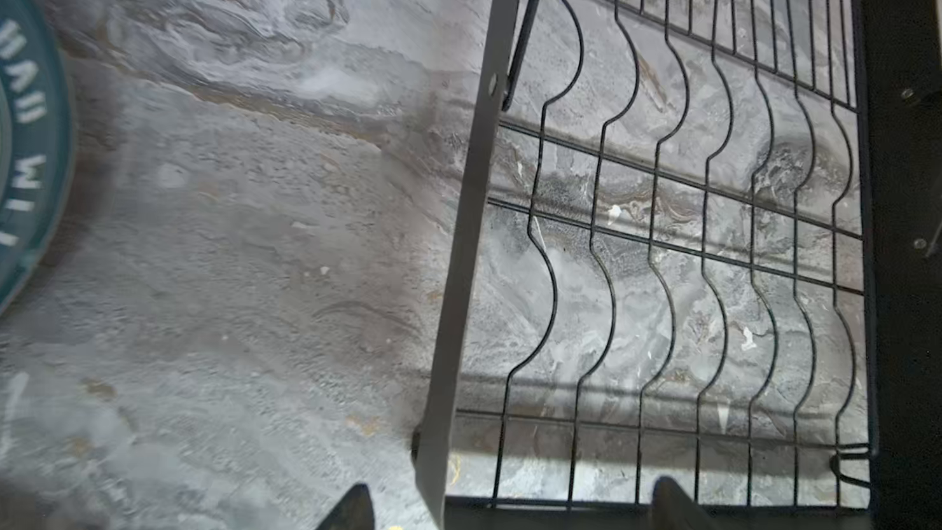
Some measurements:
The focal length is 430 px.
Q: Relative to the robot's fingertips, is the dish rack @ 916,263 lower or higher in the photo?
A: higher
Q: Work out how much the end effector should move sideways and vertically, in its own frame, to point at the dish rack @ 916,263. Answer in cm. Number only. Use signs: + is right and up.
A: 25.1, -3.0
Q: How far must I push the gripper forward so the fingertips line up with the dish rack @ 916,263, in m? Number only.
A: 0.168
